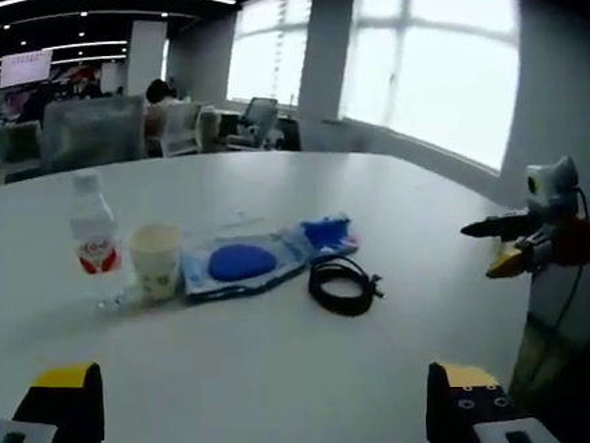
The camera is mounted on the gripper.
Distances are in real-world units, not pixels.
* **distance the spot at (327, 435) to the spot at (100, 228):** 0.32m
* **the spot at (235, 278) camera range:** 0.40m
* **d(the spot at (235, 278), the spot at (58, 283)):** 0.29m
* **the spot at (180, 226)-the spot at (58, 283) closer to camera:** the spot at (58, 283)
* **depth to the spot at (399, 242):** 0.57m
